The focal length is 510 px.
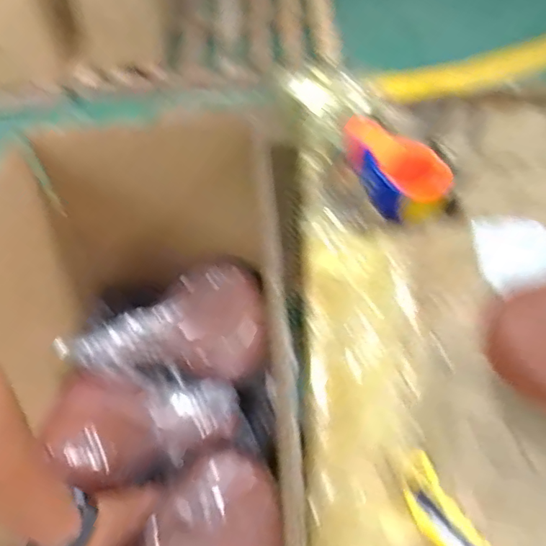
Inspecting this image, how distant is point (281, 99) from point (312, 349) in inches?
18.90

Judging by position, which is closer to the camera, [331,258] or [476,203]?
[331,258]

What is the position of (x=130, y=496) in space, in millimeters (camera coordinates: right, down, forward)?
(-169, 266, 606)

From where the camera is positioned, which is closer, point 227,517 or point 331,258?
point 227,517

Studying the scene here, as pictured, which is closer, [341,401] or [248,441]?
[341,401]

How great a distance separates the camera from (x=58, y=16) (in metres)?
1.921

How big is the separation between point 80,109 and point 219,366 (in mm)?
1700

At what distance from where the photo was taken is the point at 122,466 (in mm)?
645

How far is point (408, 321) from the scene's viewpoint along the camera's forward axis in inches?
24.77

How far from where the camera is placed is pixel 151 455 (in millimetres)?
652

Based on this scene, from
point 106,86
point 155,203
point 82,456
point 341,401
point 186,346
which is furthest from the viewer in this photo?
point 106,86

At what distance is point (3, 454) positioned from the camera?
39.3 centimetres

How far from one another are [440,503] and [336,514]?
99 mm

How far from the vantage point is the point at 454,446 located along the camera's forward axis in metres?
0.530

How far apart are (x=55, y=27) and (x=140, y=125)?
1525mm

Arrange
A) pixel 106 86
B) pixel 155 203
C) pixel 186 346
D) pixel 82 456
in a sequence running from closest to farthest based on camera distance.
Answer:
1. pixel 82 456
2. pixel 186 346
3. pixel 155 203
4. pixel 106 86

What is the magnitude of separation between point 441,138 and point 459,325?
0.365 m

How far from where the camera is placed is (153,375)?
2.349 feet

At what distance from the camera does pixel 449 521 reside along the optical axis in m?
0.471

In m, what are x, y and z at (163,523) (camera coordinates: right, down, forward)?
(-0.127, 0.292, 0.595)

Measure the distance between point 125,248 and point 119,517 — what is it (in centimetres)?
41.5

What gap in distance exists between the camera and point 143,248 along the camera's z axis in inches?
32.97

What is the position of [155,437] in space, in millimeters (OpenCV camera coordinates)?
(-153, 215, 666)
